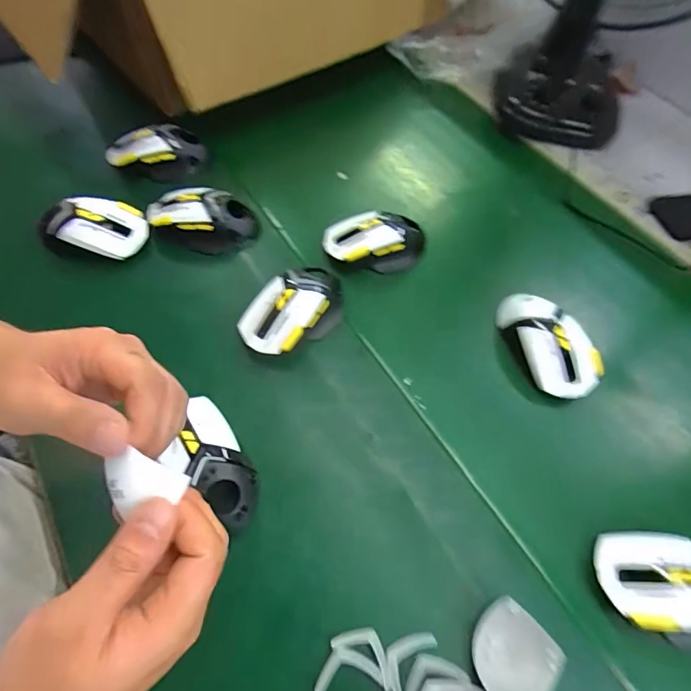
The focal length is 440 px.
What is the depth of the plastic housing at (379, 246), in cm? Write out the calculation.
Opposite edges: (322, 237), (425, 245)
Real size ~ 11.9 cm
Apparent size = sqrt((425 - 322)**2 + (245 - 237)**2) = 103 px
Depth = focal length * real size / apparent size = 440 * 11.9 / 103 = 50.8 cm
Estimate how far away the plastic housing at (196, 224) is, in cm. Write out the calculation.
Opposite edges: (159, 197), (252, 241)
Real size ~ 11.6 cm
Apparent size = sqrt((252 - 159)**2 + (241 - 197)**2) = 103 px
Depth = focal length * real size / apparent size = 440 * 11.6 / 103 = 49.6 cm
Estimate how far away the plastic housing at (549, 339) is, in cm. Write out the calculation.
Opposite edges: (516, 293), (584, 397)
Real size ~ 12.5 cm
Apparent size = sqrt((584 - 516)**2 + (397 - 293)**2) = 124 px
Depth = focal length * real size / apparent size = 440 * 12.5 / 124 = 44.4 cm
